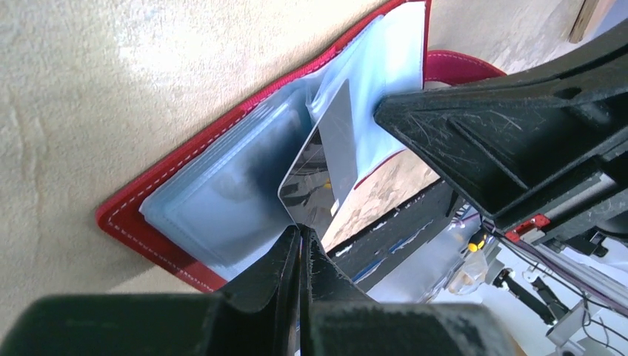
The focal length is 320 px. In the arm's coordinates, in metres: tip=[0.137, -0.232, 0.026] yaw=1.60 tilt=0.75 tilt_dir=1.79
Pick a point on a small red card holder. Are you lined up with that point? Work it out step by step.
Small red card holder: at (452, 68)
Going straight down, the gripper lands at: (275, 209)
Error right in the picture ~ 0.113 m
Error up in the picture ~ 0.049 m
Picture right, in the arm's axes = (cos(yaw), sin(yaw)) = (cos(1.60), sin(1.60)) = (-0.029, 1.000)
Picture up, in the arm's axes = (-sin(yaw), cos(yaw)) = (-1.000, -0.029)
Move = error right * picture right + error up * picture up = 0.113 * (-0.029, 1.000) + 0.049 * (-1.000, -0.029) = (-0.052, 0.112) m
Target = tip + move = (0.137, -0.232) + (-0.052, 0.112) = (0.085, -0.120) m
Distance to move = sqrt((-0.052)**2 + 0.112**2) = 0.123 m
Lined up (within 0.02 m)? 0.123 >= 0.02, so no
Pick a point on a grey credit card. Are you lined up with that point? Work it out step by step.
Grey credit card: at (321, 177)
Going straight down, the gripper lands at: (275, 209)
Error right in the picture ~ 0.015 m
Error up in the picture ~ 0.025 m
Picture right, in the arm's axes = (cos(yaw), sin(yaw)) = (cos(1.60), sin(1.60)) = (-0.029, 1.000)
Picture up, in the arm's axes = (-sin(yaw), cos(yaw)) = (-1.000, -0.029)
Move = error right * picture right + error up * picture up = 0.015 * (-0.029, 1.000) + 0.025 * (-1.000, -0.029) = (-0.025, 0.014) m
Target = tip + move = (0.137, -0.232) + (-0.025, 0.014) = (0.112, -0.218) m
Distance to move = sqrt((-0.025)**2 + 0.014**2) = 0.029 m
Lined up (within 0.02 m)? 0.029 >= 0.02, so no
